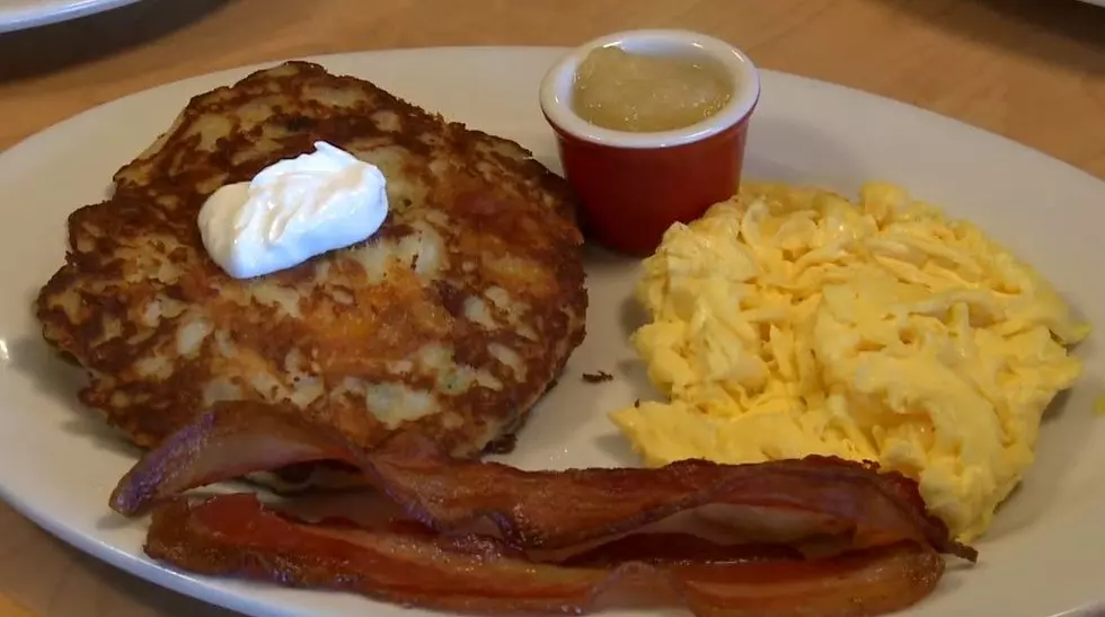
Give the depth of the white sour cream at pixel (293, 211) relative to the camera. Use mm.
490mm
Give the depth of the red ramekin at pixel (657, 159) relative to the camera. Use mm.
536mm
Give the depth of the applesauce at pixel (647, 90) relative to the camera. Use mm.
549mm
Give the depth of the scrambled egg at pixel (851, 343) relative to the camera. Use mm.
486mm
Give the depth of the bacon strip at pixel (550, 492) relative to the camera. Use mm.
453mm
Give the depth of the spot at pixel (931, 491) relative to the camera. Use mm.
455mm
